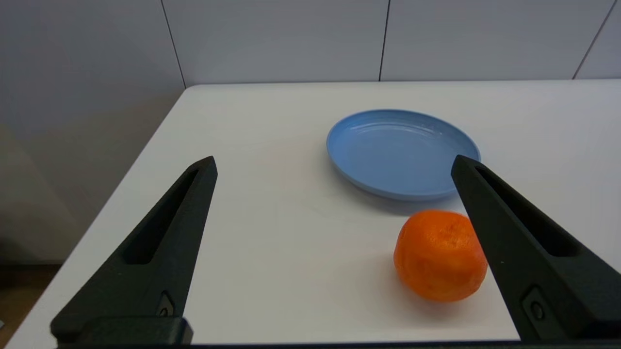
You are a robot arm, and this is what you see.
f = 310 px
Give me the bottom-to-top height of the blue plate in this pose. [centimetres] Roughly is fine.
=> Approx. 3 centimeters
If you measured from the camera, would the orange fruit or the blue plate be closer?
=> The orange fruit
